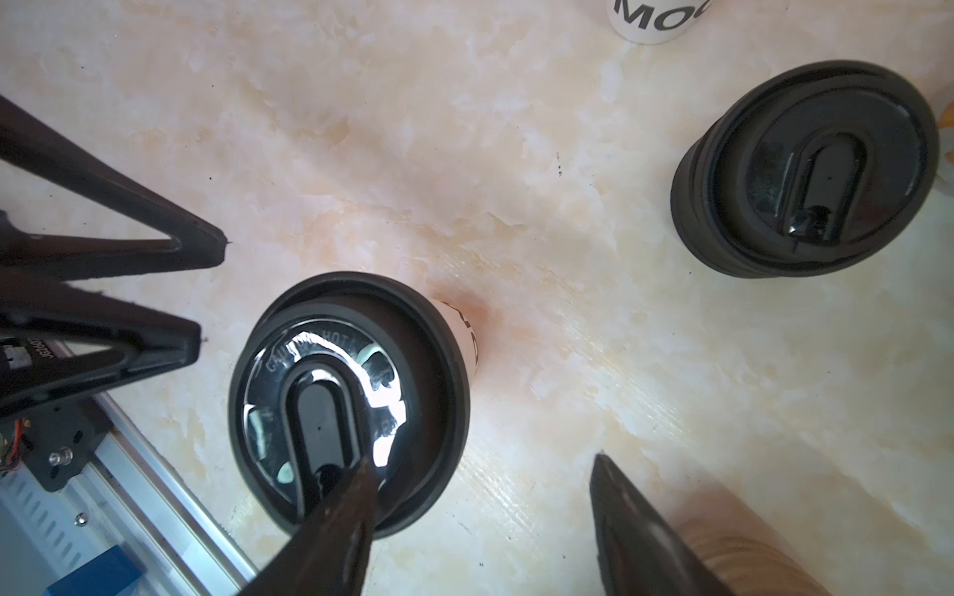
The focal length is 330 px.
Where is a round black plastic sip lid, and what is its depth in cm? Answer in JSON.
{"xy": [349, 379], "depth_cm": 10.5}
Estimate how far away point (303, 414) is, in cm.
10.7
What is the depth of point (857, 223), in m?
0.142
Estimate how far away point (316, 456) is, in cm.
10.6
